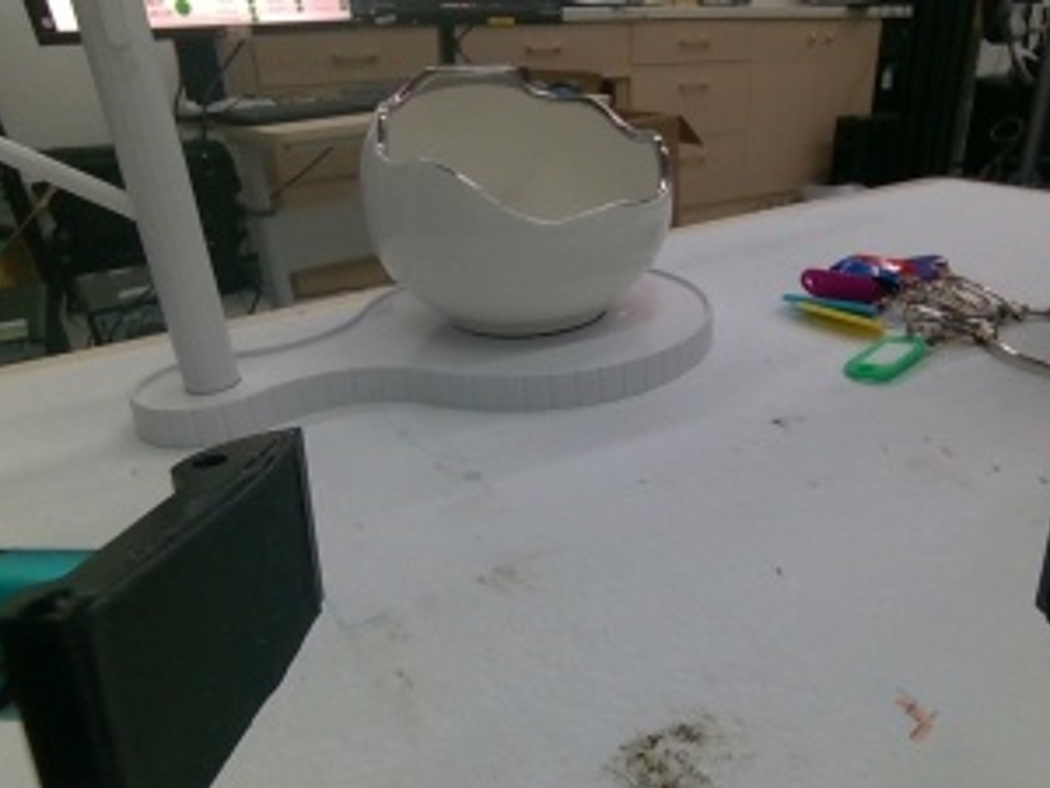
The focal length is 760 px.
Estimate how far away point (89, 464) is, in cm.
27.2
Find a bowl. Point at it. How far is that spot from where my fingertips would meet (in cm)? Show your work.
Where the fingertips would meet: pixel (667, 470), depth ≈ 11.4 cm
Bowl: pixel (516, 239), depth ≈ 28.8 cm
Ahead = object depth - fingertip depth = 28.8 - 11.4 = 17.4 cm
Right of the fingertips ≈ -4.2 cm
Down from the fingertips ≈ -7.6 cm
Straight-line distance = sqrt(ahead^2 + right^2 + down^2) = sqrt(17.4^2 + (-4.2)^2 + (-7.6)^2) = 19.4 cm
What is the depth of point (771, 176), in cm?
333.2
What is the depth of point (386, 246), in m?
0.312
